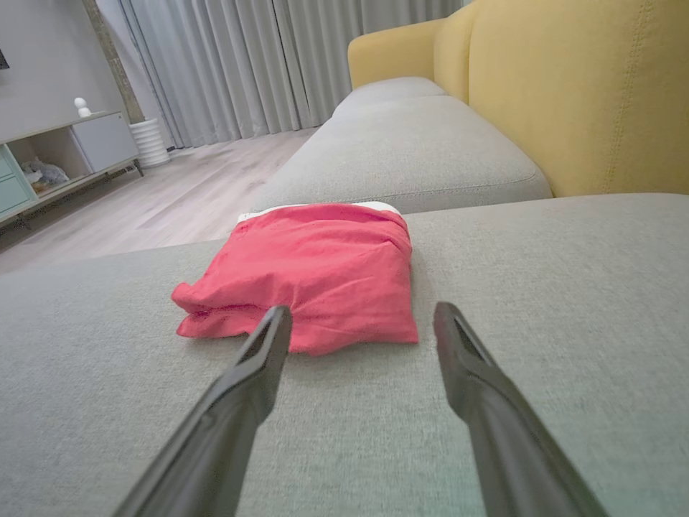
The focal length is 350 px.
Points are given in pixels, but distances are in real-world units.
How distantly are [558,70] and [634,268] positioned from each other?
49.8 cm

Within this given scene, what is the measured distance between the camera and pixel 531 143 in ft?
2.400

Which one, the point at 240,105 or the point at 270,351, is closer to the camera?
the point at 270,351

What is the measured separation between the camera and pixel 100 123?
8.390 feet

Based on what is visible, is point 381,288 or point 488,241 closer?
point 381,288

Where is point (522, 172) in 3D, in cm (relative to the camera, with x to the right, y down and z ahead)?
(30.1, -14.5, 60.1)

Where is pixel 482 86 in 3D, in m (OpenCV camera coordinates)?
(0.456, -0.566, 1.191)

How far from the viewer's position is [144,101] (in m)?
3.361

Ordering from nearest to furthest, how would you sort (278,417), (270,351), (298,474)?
(270,351), (298,474), (278,417)

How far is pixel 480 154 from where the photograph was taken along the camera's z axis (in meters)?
0.661

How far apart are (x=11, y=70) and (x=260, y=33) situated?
1.892 metres

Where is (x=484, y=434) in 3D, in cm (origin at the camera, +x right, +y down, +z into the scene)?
(2.9, 3.7, 7.0)

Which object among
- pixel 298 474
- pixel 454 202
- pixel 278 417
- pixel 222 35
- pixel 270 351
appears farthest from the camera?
pixel 222 35

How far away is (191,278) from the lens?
13.76 inches

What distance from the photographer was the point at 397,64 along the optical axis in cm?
262.3

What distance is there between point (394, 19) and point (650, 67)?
3.288m

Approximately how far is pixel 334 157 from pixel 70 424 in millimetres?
661

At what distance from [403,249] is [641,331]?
0.157 meters

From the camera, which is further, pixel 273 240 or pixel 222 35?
pixel 222 35

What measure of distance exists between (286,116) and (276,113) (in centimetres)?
9.5

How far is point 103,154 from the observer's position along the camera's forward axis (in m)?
2.561

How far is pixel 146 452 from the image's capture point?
0.616 ft

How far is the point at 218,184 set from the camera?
2.285 metres
